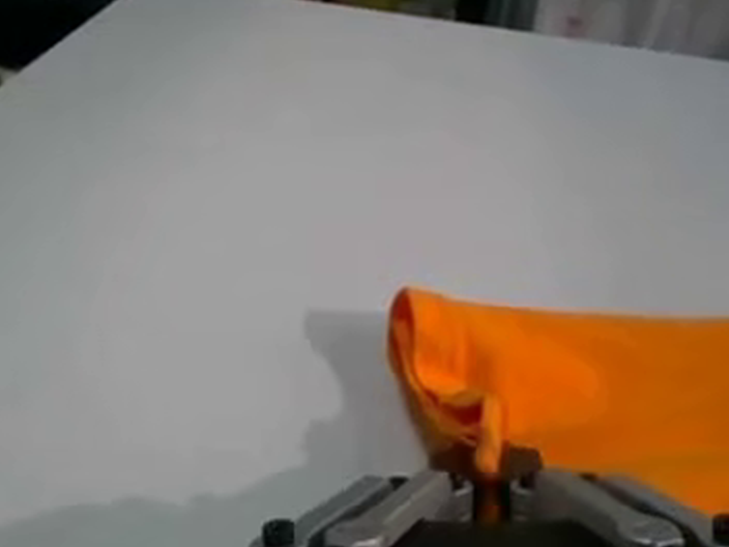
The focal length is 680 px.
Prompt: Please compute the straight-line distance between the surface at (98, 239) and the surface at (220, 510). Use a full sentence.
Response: The actual distance between the surface at (98, 239) and the surface at (220, 510) is close to 14.5 centimeters.

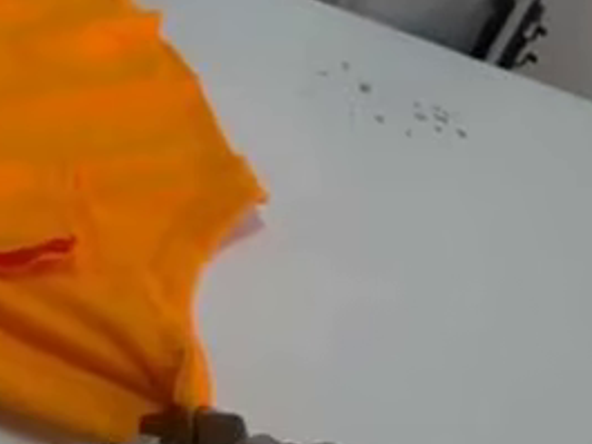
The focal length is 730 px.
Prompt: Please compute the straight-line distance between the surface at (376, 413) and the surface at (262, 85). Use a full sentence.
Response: The actual distance between the surface at (376, 413) and the surface at (262, 85) is close to 24.8 centimeters.

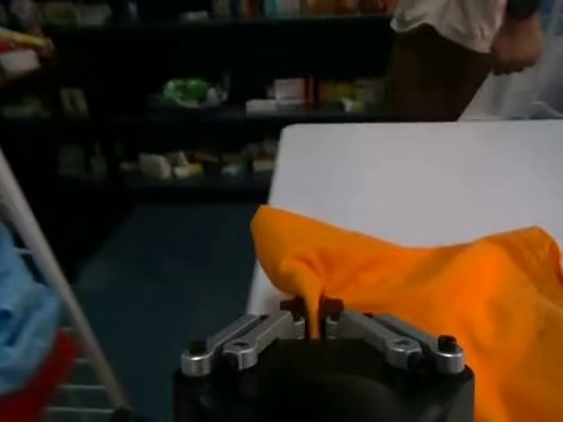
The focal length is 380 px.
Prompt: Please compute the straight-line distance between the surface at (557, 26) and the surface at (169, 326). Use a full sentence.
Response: The actual distance between the surface at (557, 26) and the surface at (169, 326) is close to 180.7 centimeters.

